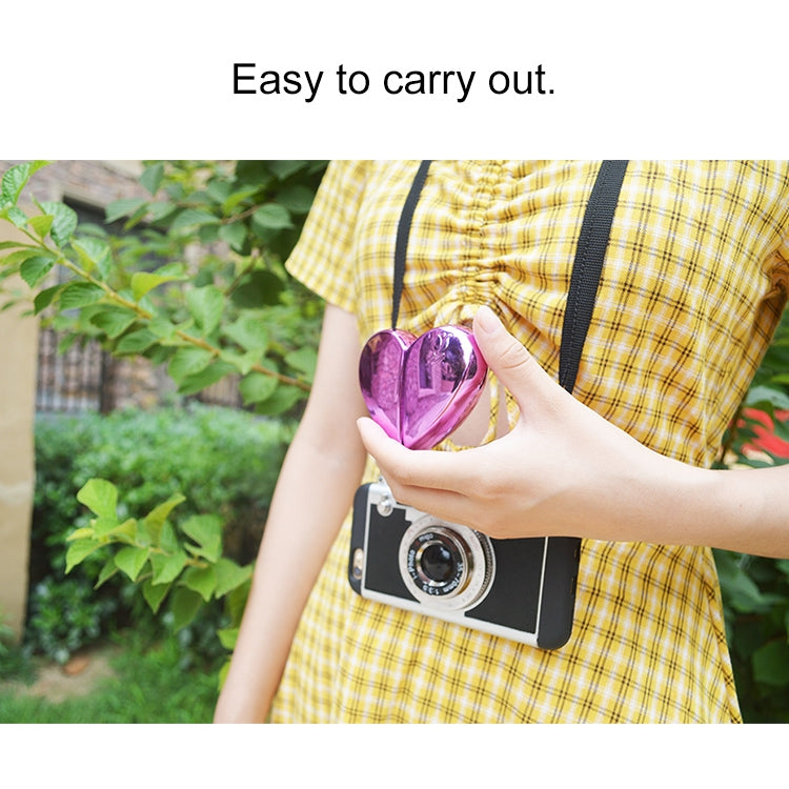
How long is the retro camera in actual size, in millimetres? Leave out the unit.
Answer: 134
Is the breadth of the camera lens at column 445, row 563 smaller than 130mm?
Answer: Yes.
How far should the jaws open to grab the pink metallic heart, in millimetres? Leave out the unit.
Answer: 66
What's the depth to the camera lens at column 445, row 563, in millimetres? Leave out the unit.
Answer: 591
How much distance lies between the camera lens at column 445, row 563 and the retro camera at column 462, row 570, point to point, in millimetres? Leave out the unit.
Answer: 13
